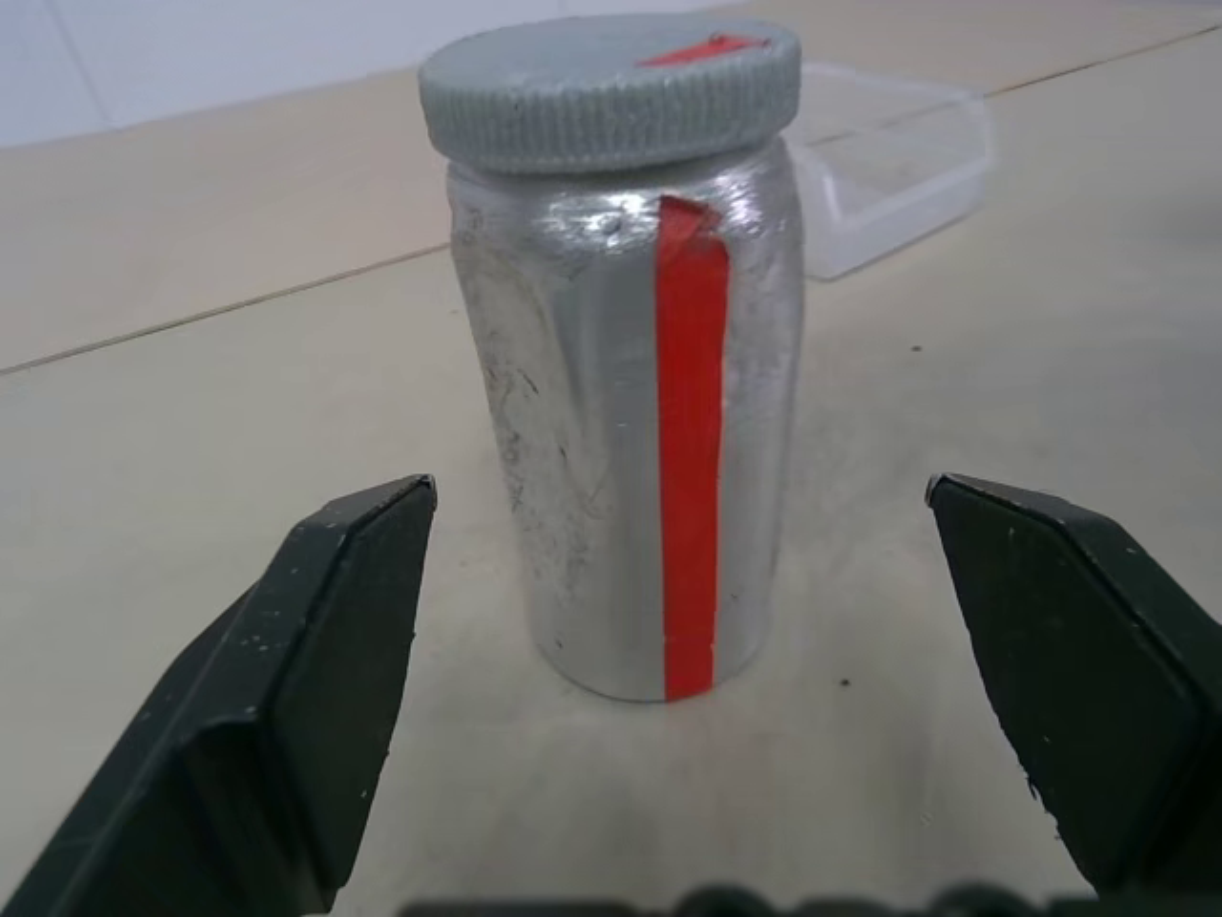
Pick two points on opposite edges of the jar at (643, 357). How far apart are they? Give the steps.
Physical size ≈ 4.6 cm
Endpoints: (480, 361), (797, 355)
Size in the image = √((797 - 480)² + (361 - 355)²) = 317 px
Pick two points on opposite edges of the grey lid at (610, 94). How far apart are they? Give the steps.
Physical size ≈ 4.5 cm
Endpoints: (423, 103), (801, 85)
Size in the image = √((801 - 423)² + (103 - 85)²) = 378 px
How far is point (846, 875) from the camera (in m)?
0.113
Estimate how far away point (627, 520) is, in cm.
11.0
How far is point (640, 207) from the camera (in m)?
0.086
